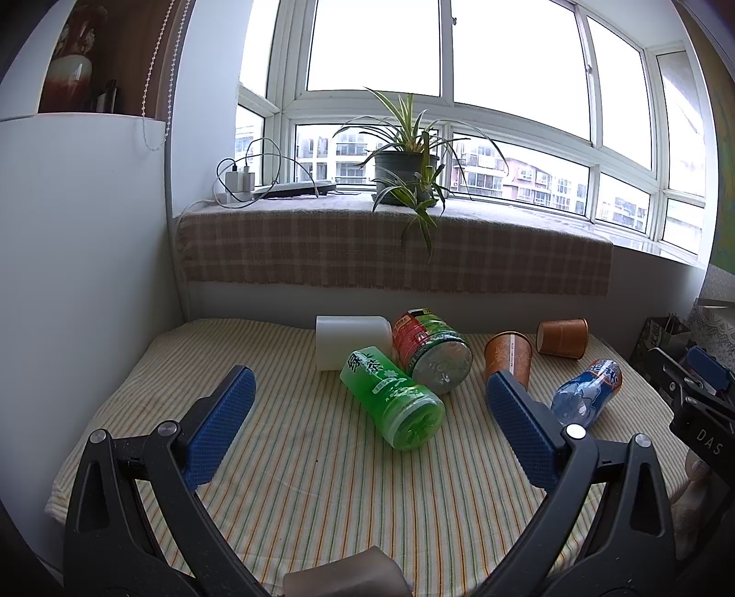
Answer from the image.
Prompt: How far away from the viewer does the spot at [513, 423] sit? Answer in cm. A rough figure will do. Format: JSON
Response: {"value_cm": 8}

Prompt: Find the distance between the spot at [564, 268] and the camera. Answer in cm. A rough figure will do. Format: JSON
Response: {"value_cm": 48}

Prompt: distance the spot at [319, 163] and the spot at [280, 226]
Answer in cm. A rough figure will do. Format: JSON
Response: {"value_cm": 83}

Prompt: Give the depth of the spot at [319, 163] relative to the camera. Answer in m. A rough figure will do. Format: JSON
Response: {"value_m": 1.14}

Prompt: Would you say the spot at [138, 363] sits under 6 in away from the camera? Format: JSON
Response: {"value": false}

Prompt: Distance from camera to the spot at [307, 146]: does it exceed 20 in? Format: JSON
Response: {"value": true}

